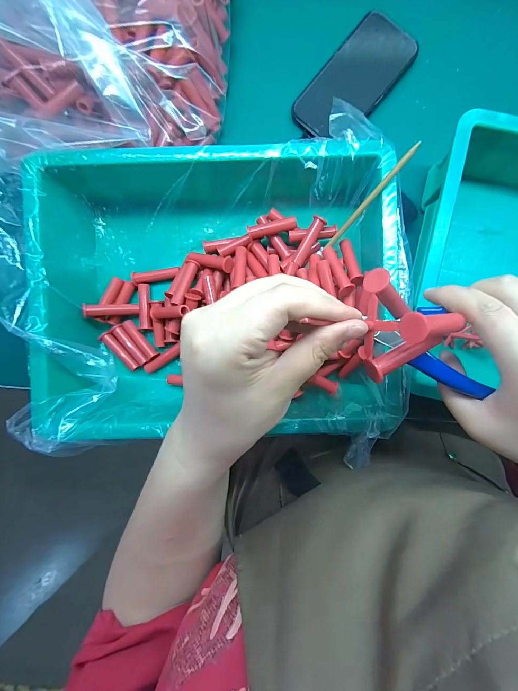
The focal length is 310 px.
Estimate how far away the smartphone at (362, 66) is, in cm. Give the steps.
Opposite edges: (398, 26), (308, 135)
Real size parallel to the image plane: about 15.7 cm
Size in the image = sqrt((398 - 308)^2 + (135 - 26)^2) = 141 px
Distance from the camera = focal length * real size / size in the image = 310 * 15.7 / 141 = 34.5 cm
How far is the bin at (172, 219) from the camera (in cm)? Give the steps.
Opposite edges: (27, 298), (410, 298)
Real size parallel to the image plane: about 39.3 cm
Size in the image = 410 - 27 = 383 px
Distance from the camera = focal length * real size / size in the image = 310 * 39.3 / 383 = 31.8 cm
